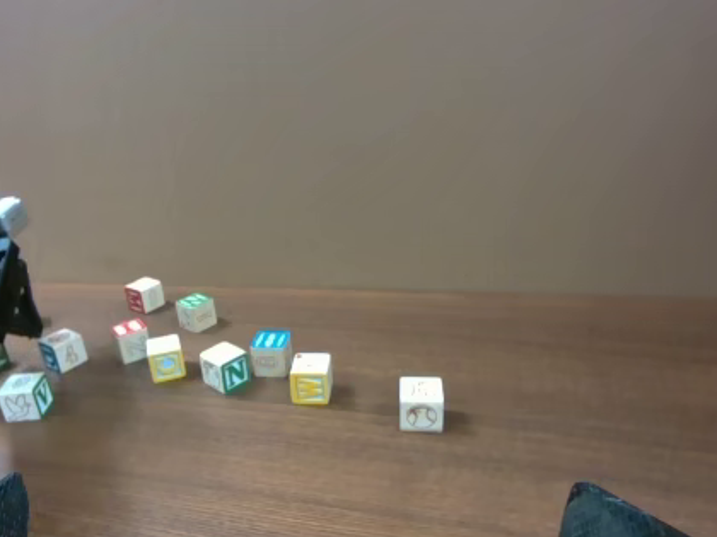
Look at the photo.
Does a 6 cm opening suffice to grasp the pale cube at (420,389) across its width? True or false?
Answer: true
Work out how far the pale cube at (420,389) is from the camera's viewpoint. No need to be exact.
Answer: 40 cm
